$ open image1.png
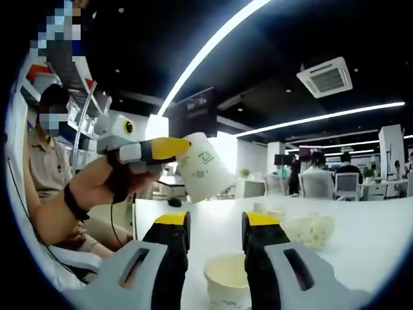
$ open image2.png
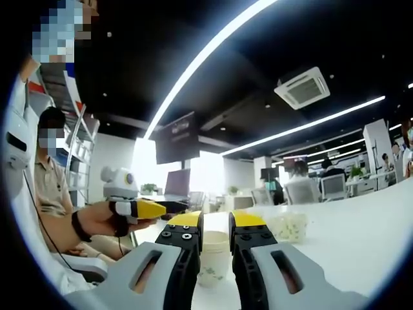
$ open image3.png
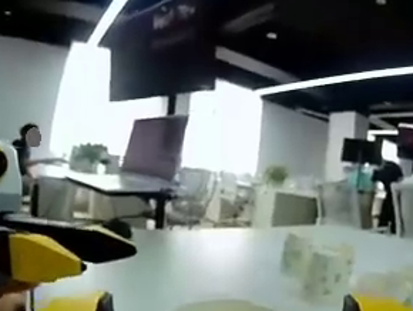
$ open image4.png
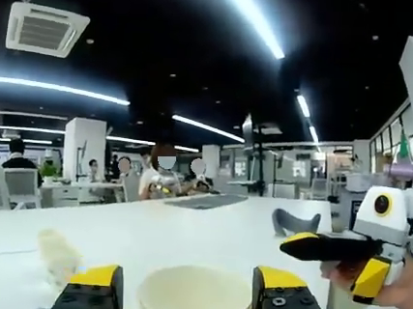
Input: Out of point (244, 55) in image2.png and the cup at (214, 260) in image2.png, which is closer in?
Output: Between point (244, 55) in image2.png and the cup at (214, 260) in image2.png, the one closer to the camera is the cup at (214, 260) in image2.png.
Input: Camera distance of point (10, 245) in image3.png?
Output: Seen from the camera, point (10, 245) in image3.png lies at a depth of 0.14 m.
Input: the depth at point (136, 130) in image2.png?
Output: Along the camera's viewing axis, point (136, 130) in image2.png is 4.34 m out.
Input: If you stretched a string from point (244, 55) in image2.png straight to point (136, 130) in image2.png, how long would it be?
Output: The 3D distance between point (244, 55) in image2.png and point (136, 130) in image2.png comes to 4.23 m.
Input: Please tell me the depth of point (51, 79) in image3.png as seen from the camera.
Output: The z-distance from the camera to point (51, 79) in image3.png is 4.61 m.
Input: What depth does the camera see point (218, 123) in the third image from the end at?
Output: The picture puts point (218, 123) in the third image from the end at a depth of 4.01 m.
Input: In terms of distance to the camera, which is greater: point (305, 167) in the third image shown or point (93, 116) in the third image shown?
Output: Of point (305, 167) in the third image shown and point (93, 116) in the third image shown, the one sitting further away is point (305, 167) in the third image shown.
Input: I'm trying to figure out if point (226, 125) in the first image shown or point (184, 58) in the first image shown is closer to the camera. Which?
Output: Of point (226, 125) in the first image shown and point (184, 58) in the first image shown, the lower depth value goes to point (184, 58) in the first image shown.
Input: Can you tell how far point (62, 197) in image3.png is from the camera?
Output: The scene depth at point (62, 197) in image3.png is 2.51 m.
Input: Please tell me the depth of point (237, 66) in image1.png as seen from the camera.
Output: The distance between the lens and point (237, 66) in image1.png is 2.31 m.
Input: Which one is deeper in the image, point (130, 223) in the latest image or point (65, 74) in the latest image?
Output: As for point (65, 74) in the latest image and point (130, 223) in the latest image, the farther away is point (65, 74) in the latest image.
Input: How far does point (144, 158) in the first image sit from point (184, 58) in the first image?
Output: Straight-line distance, point (184, 58) in the first image to point (144, 158) in the first image: 2.75 m.
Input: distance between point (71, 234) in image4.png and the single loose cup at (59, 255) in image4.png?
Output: Taking depth into account, point (71, 234) in image4.png and the single loose cup at (59, 255) in image4.png are 0.38 m apart.
